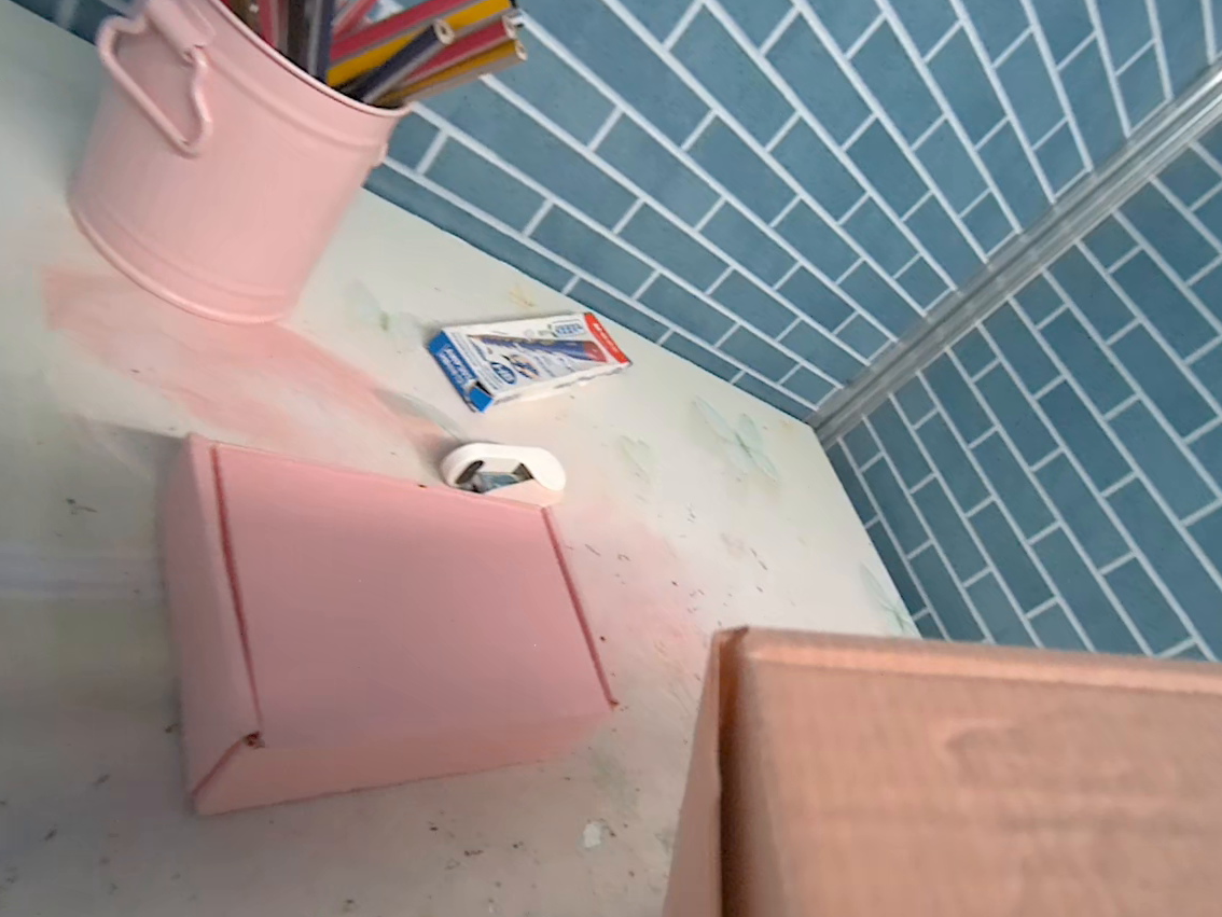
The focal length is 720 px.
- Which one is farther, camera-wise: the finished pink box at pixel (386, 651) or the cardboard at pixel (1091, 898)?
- The finished pink box
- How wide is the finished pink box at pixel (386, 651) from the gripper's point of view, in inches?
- 6.0 inches
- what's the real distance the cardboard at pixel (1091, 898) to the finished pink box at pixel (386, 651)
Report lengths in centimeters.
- 23.3 centimeters
